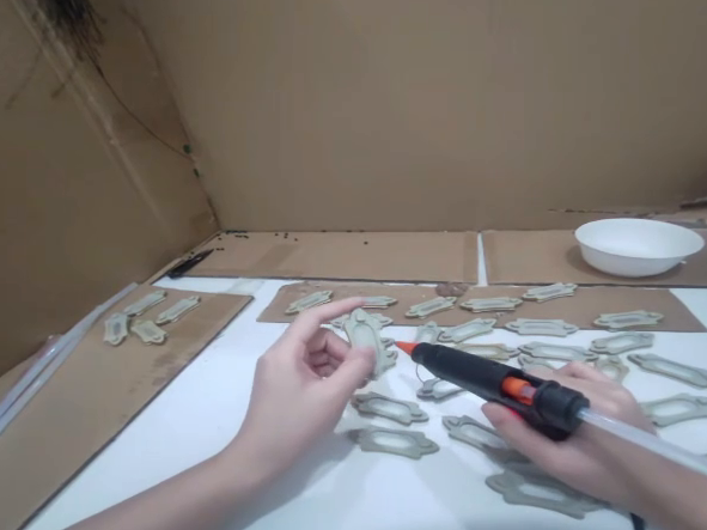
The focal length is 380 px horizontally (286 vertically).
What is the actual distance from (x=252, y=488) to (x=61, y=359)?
31.4 cm

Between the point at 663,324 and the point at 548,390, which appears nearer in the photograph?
the point at 548,390

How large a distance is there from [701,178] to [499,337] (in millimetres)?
426

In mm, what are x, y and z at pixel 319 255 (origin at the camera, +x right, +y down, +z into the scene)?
(-49, -17, 556)

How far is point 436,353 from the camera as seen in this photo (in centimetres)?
21.9

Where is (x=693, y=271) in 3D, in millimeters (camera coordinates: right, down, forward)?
(381, 10, 408)

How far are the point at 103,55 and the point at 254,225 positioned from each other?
330 millimetres

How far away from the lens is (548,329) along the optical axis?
34.2 cm

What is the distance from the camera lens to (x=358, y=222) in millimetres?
635

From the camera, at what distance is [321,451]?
0.257m

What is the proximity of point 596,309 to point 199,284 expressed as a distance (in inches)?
18.74

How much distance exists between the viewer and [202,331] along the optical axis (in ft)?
1.344

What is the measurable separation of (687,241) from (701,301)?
0.085m

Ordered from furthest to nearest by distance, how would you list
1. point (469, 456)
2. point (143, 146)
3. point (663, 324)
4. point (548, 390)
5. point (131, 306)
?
point (143, 146)
point (131, 306)
point (663, 324)
point (469, 456)
point (548, 390)

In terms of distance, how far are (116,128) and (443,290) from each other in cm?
46.2

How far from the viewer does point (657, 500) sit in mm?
167

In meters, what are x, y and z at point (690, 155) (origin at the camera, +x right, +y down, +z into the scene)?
(0.428, -0.183, 0.482)

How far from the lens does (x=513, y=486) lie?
0.211m

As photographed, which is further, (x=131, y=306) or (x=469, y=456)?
(x=131, y=306)

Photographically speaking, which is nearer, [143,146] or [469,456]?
[469,456]

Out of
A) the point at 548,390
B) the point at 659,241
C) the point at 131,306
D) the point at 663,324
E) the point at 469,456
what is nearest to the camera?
the point at 548,390

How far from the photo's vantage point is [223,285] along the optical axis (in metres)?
0.506

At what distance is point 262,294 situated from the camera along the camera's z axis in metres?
0.472
